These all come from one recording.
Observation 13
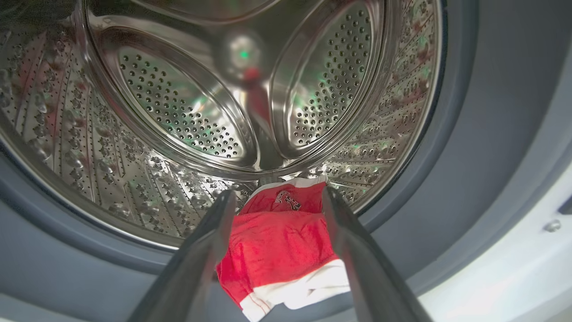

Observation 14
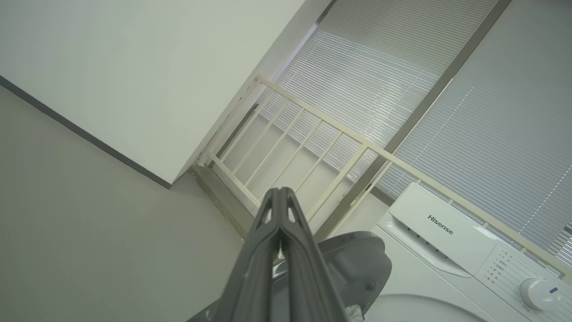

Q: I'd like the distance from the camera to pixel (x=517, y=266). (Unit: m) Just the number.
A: 0.370
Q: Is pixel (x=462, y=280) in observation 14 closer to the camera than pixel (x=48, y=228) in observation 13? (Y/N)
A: N
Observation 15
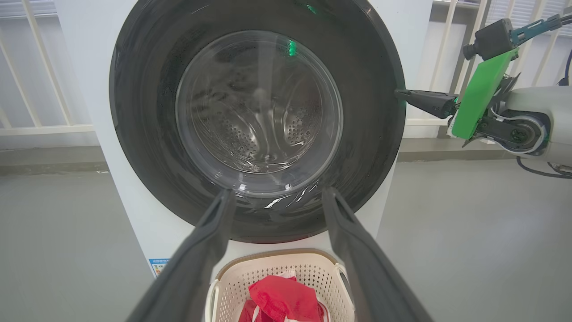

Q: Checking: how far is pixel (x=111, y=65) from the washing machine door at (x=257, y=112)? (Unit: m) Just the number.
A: 0.232
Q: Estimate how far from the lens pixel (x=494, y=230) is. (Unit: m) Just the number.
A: 0.754
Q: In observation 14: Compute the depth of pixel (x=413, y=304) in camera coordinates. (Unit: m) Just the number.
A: 0.413
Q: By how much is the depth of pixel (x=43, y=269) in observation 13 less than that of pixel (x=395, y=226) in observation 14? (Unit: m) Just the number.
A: 0.312
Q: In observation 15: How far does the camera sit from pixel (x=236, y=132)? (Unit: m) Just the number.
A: 0.437
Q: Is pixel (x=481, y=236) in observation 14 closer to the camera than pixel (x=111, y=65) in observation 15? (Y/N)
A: N
